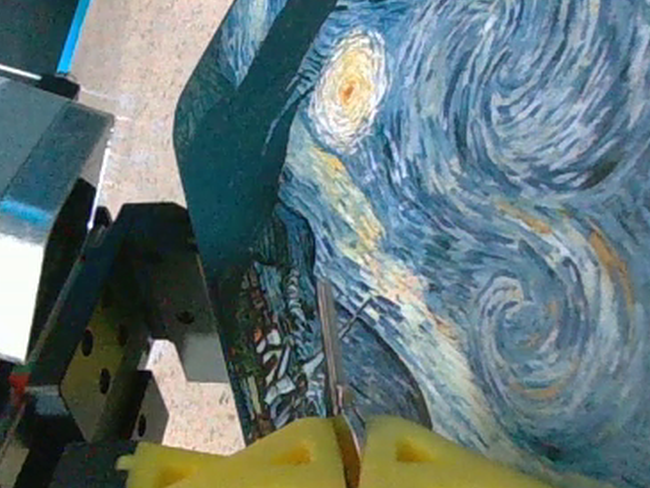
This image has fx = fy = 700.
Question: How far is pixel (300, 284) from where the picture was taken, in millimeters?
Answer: 134 mm

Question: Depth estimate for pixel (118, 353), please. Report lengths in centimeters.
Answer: 19.3 cm

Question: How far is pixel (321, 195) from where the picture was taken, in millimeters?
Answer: 132 mm

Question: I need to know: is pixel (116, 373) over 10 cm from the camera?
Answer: yes

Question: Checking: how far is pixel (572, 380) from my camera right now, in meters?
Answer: 0.086 m

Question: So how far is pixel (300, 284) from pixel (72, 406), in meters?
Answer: 0.070 m

